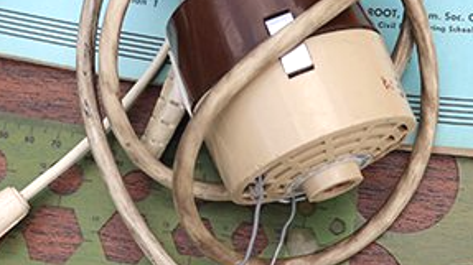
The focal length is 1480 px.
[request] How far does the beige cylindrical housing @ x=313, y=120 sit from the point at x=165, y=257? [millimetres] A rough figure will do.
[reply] 90
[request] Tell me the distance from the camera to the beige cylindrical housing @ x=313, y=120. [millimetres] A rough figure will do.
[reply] 495
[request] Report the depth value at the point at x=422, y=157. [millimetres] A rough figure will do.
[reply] 546
